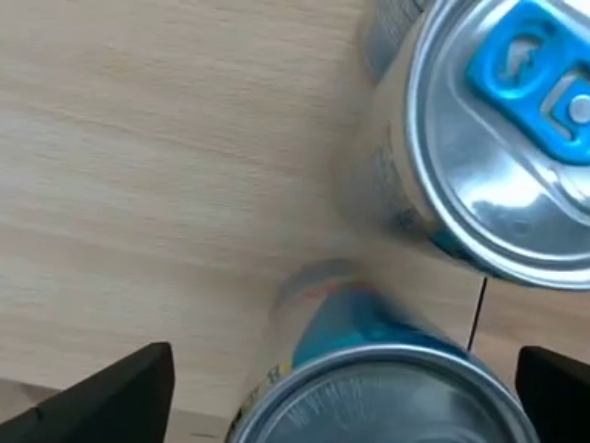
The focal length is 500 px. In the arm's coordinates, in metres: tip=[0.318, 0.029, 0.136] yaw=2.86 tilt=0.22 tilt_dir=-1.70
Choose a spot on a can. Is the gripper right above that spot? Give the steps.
Can: pixel (553, 148)
Spot straight below the gripper: (344, 288)
Error right in the picture ≈ 0.026 m
Error up in the picture ≈ 0.042 m
Picture right, in the arm's axes = (cos(yaw), sin(yaw)) = (cos(2.86), sin(2.86)) = (-0.961, 0.278)
Picture up, in the arm's axes = (-sin(yaw), cos(yaw)) = (-0.278, -0.961)
Move = error right * picture right + error up * picture up = 0.026 * (-0.961, 0.278) + 0.042 * (-0.278, -0.961) = (-0.037, -0.033) m
New position = tip + move = (0.318, 0.029) + (-0.037, -0.033) = (0.281, -0.004) m
Length of the move = sqrt((-0.037)^2 + (-0.033)^2) = 0.050 m
Lined up (within 0.02 m)? 0.050 >= 0.02, so no
